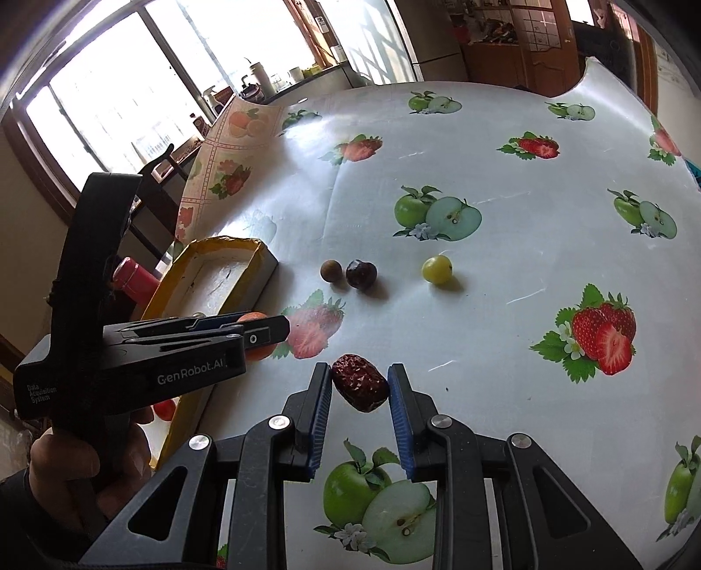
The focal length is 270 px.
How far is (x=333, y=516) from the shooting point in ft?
0.470

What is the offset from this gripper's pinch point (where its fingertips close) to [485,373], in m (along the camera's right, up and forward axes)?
(0.087, -0.013, 0.038)

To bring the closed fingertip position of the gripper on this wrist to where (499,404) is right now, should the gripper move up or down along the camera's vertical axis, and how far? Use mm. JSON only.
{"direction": "down", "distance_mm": 31}

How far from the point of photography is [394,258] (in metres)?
0.257

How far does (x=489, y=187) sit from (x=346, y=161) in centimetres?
19.9

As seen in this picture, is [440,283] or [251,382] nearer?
[440,283]

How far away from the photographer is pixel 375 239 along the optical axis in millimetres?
275

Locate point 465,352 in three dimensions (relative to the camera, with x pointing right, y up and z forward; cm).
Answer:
(7.8, -3.7, 18.3)

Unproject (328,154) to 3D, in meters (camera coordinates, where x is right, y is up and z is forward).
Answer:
(-0.044, 0.224, 0.365)

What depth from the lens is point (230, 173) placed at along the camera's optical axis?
45.4cm

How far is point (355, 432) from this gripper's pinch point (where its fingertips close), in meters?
0.076

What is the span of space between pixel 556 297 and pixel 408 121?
346 mm

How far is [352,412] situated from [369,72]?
185.4 cm

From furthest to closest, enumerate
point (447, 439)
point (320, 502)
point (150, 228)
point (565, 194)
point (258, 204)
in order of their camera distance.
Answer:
point (150, 228)
point (258, 204)
point (565, 194)
point (320, 502)
point (447, 439)

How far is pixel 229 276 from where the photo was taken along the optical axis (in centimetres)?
35.0

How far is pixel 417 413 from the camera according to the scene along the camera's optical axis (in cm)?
8.2

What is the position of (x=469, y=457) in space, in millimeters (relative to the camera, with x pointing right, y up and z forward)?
(31, -42, 60)

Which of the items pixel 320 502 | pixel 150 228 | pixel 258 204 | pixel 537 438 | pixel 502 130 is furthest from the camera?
pixel 150 228

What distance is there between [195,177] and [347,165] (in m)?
0.322

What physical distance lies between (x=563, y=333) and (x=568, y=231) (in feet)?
0.356

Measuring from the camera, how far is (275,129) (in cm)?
45.7

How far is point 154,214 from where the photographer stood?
0.980 m

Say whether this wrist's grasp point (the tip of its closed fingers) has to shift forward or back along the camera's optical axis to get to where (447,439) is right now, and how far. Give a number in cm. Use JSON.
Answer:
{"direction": "back", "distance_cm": 6.1}

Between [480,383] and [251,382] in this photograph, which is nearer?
[480,383]

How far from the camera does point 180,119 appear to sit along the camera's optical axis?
0.982m

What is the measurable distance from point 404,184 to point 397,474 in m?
0.292

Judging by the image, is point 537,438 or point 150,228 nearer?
point 537,438
